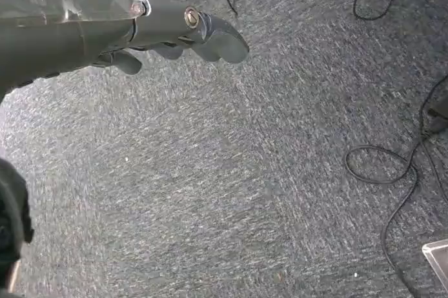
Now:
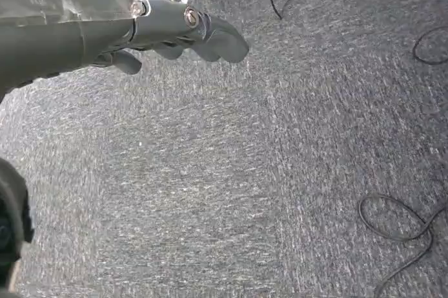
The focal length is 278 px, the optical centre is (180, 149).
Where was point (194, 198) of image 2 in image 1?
[190, 197]
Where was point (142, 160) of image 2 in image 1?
[131, 174]
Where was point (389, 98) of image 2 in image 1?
[345, 57]
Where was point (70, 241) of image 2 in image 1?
[77, 274]
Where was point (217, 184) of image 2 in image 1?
[209, 177]
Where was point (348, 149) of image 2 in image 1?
[322, 112]
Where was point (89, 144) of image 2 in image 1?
[76, 172]
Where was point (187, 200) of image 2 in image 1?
[184, 201]
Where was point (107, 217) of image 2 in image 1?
[109, 238]
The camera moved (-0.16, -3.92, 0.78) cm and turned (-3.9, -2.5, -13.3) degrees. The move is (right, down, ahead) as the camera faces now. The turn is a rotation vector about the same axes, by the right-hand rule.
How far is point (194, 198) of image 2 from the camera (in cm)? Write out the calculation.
In image 1: (190, 197)
Lens distortion: small
Without the rotation = (190, 197) rotated by (3.9, 2.5, 13.3) degrees = (193, 180)
Parallax in y = 180 - 198 = -18 px
Pixels from centre = 180 - 149 = 31 px
Depth = (focal length · move down - pixels from centre · move ahead) / parallax = (278 · (-3.92) - 31 · 0.78) / (-18) = (-1089.76 - 24.18) / (-18) = -1113.94 / (-18) = 61.9 cm
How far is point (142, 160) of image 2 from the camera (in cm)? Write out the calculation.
In image 1: (131, 174)
Lens distortion: small
Without the rotation = (131, 174) rotated by (3.9, 2.5, 13.3) degrees = (141, 145)
Parallax in y = 145 - 160 = -15 px
Pixels from centre = 145 - 149 = -4 px
Depth = (focal length · move down - pixels from centre · move ahead) / parallax = (278 · (-3.92) - (-4) · 0.78) / (-15) = (-1089.76 - (-3.12)) / (-15) = -1086.64 / (-15) = 72.4 cm
